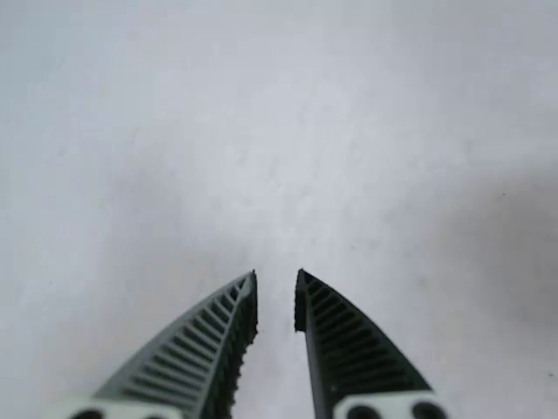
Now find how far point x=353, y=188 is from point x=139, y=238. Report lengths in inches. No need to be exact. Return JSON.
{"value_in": 4}
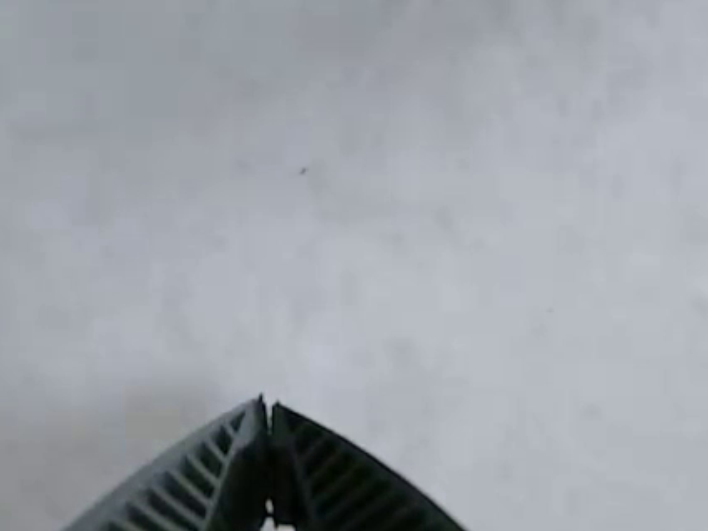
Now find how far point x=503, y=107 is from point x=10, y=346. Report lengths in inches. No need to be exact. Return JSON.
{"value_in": 4}
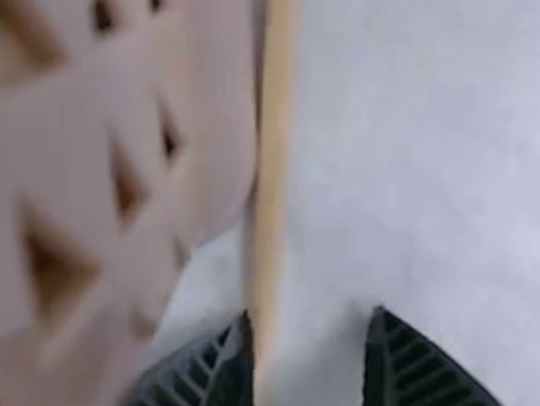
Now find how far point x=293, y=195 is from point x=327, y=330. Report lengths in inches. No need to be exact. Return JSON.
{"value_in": 1}
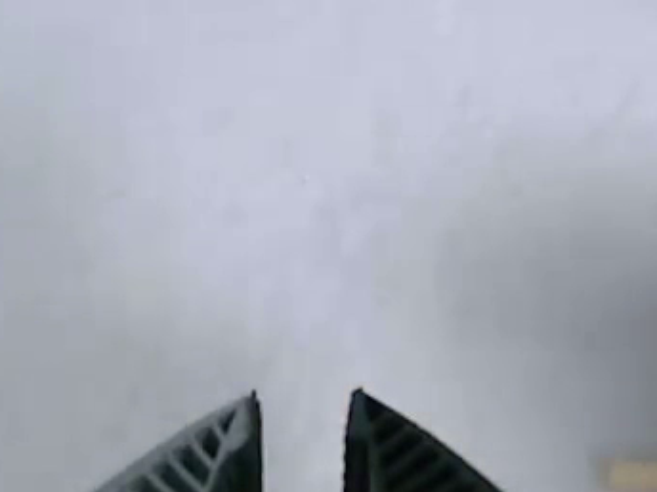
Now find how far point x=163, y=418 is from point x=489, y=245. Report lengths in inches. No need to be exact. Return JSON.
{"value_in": 3}
